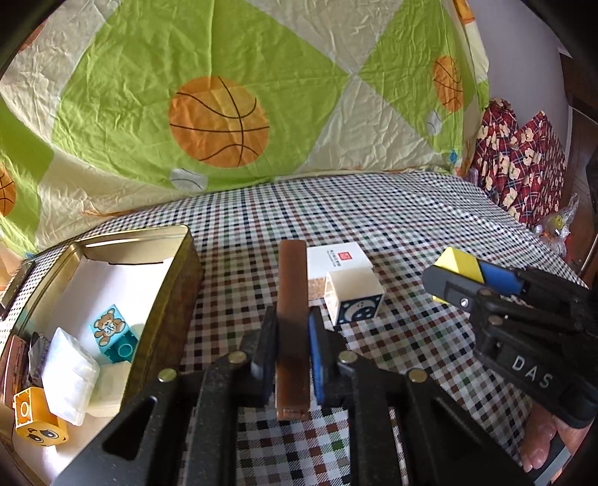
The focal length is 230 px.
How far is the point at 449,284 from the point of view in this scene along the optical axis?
10.7 cm

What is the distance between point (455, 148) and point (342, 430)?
2.168 feet

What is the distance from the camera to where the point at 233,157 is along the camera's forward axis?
33.3cm

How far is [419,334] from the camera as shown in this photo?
6.19 inches

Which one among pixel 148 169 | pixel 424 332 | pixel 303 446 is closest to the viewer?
pixel 303 446

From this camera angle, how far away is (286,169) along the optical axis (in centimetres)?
38.4

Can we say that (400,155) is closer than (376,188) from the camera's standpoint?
No

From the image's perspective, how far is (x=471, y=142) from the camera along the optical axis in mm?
484

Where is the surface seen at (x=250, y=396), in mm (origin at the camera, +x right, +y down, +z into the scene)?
(-14, 46, 64)

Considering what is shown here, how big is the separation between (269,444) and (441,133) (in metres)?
0.66

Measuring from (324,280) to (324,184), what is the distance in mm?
268

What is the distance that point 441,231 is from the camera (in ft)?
0.92

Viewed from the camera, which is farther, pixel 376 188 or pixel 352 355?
pixel 376 188

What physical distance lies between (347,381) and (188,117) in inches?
14.17

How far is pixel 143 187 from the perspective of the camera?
321 millimetres

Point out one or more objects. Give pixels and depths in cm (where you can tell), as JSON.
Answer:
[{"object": "open gold tin", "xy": [165, 299], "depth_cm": 13.6}, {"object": "orange face block", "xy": [36, 415]}, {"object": "basketball-print sheet", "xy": [224, 120], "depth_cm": 29.1}, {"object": "teal bear cube", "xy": [112, 333], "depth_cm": 11.9}, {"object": "long brown bar", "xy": [293, 299], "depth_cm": 11.7}]

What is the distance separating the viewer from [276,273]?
0.22 m

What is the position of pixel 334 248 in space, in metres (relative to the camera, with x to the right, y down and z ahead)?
(0.039, -0.007, 0.210)
